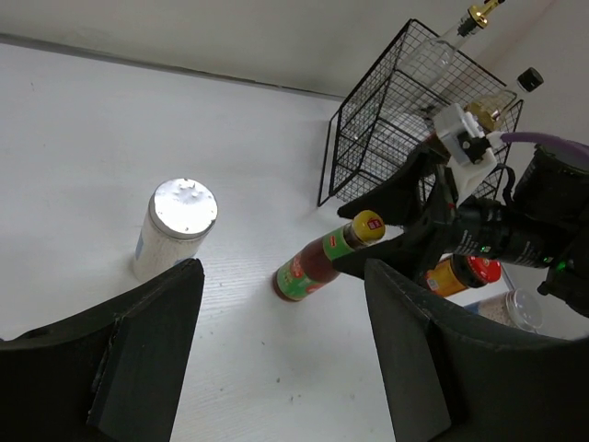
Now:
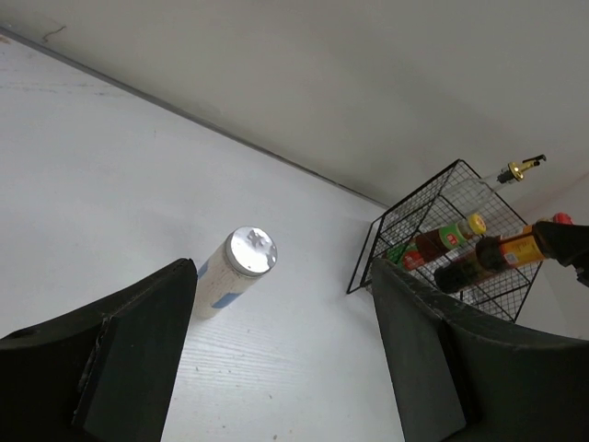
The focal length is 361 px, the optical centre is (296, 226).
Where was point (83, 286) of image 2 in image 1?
[7, 302]
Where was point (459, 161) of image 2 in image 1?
[411, 22]
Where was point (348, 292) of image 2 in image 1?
[319, 204]
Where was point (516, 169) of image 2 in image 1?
[478, 14]
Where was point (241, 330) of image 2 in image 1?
[213, 285]
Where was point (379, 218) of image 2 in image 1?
[336, 114]
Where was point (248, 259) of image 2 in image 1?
[182, 220]
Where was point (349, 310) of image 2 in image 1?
[324, 223]
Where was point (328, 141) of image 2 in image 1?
[253, 37]
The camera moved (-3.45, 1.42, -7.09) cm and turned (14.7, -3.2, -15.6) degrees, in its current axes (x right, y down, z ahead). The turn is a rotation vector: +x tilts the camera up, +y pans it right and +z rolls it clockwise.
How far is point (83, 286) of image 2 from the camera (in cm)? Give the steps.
Same point in image 1: (7, 302)
Lens distortion: small
Corrected for the turn = (7, 302) rotated by (-14.7, 3.2, 15.6) degrees = (0, 316)
Parallax in x = 0 - 83 = -83 px
Pixels from centre = 0 - 296 = -296 px
Depth = (focal length * move right - pixels from centre * move ahead) / parallax = (361 * (-3.45) - (-296) * (-7.09)) / (-83) = (-1245.45 - 2098.64) / (-83) = -3344.09 / (-83) = 40.3 cm
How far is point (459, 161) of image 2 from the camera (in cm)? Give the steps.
Same point in image 1: (411, 22)
Lens distortion: small
Corrected for the turn = (411, 22) rotated by (-14.7, 3.2, 15.6) degrees = (457, 164)
Parallax in y = 164 - 161 = 3 px, too small to triangulate
Depth by eye ≈ 64.5 cm
